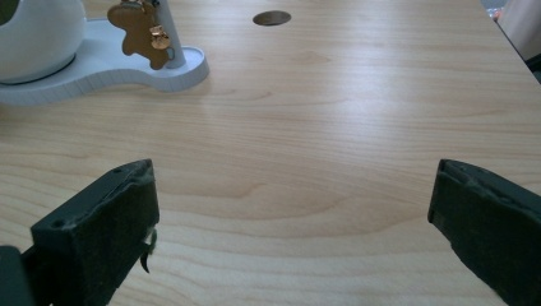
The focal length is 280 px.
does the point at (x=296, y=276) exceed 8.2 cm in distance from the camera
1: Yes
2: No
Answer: 1
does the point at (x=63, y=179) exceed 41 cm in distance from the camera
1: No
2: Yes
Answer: 1
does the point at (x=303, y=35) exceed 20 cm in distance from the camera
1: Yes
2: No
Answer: 1
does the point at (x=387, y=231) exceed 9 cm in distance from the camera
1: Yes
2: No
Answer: 1
